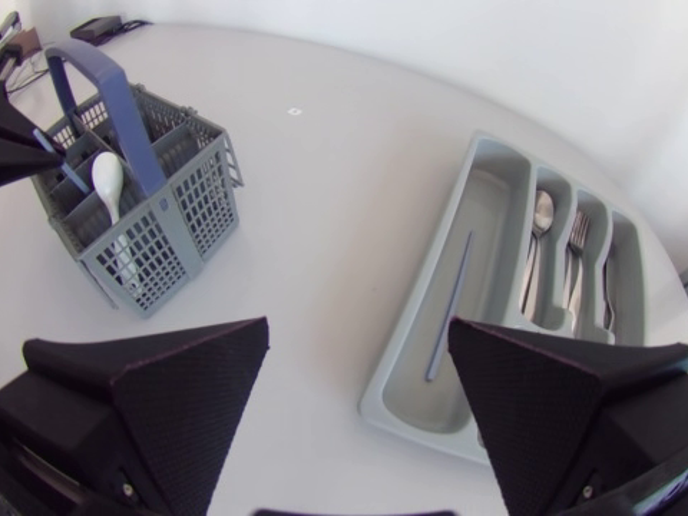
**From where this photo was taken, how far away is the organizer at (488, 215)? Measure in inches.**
Close to 14.4 in.

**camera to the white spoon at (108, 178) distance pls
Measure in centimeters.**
Close to 20.3 cm.

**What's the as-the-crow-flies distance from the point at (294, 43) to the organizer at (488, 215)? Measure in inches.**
I'd say 21.7 in.

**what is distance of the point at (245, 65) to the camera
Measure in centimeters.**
That's 52.3 cm.

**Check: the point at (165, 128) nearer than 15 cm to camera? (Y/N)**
N

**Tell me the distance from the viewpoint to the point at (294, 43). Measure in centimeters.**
59.3 cm or so.

